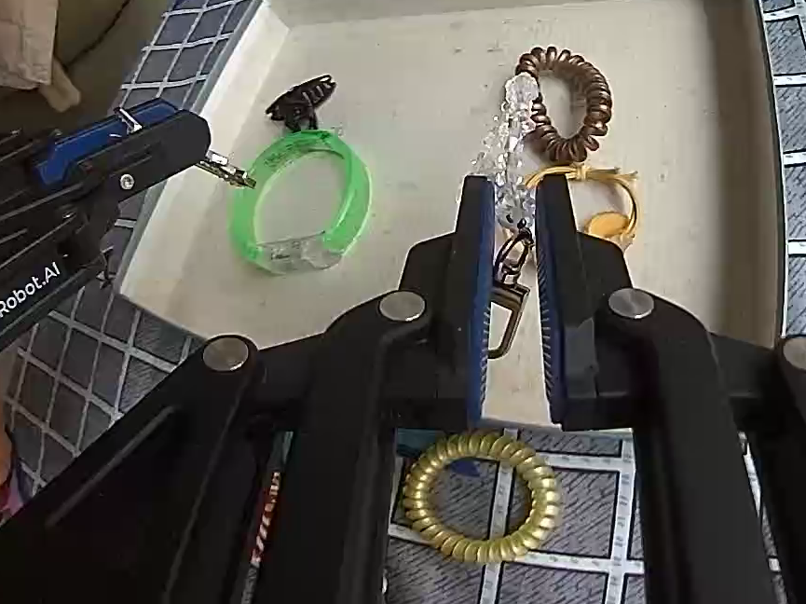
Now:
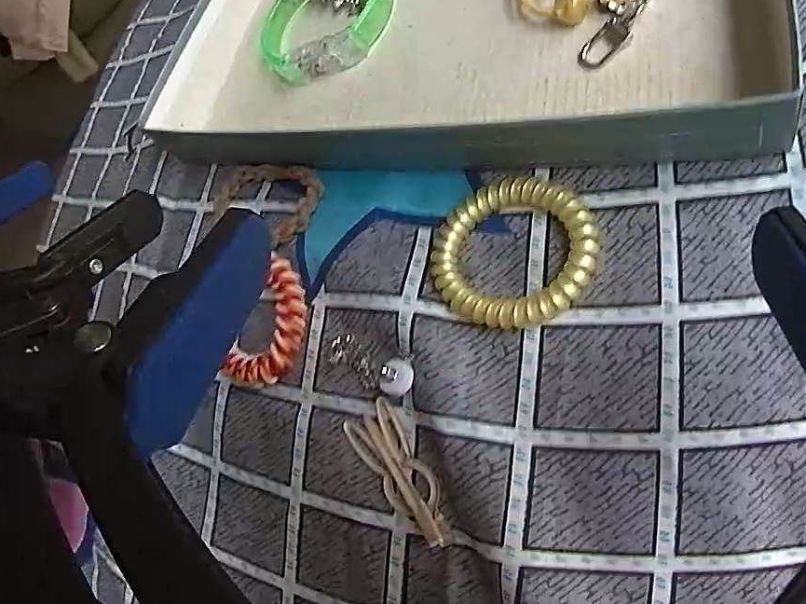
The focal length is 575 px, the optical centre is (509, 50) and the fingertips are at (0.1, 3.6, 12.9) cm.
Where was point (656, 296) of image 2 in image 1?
[606, 552]
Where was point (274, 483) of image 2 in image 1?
out of view
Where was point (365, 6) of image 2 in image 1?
[339, 204]
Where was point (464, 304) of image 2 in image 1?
[434, 537]
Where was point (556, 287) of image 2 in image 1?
[517, 539]
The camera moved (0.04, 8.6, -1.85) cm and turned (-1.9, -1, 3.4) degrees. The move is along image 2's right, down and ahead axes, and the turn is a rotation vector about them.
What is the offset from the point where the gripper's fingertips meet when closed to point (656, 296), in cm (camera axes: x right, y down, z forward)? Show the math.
In image 1: (606, 552)
Lens distortion: too large to triangulate
Depth ≈ 15.7 cm
Right of the camera ≈ 4.4 cm
Down from the camera ≈ 7.4 cm
From the fingertips = (right, down, depth) - fingertips = (4.4, 7.4, 15.7) - (0.1, 3.6, 12.9) = (4.3, 3.8, 2.8) cm
Would closing now pinch that exact spot? no
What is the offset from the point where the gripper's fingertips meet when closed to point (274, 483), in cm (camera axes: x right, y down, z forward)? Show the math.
In image 1: out of view, so can't triangulate
Depth ≈ 15.0 cm
Right of the camera ≈ -8.5 cm
Down from the camera ≈ 15.6 cm
From the fingertips = (right, down, depth) - fingertips = (-8.5, 15.6, 15.0) - (0.1, 3.6, 12.9) = (-8.6, 12.0, 2.1) cm
Would closing now pinch that exact spot? no
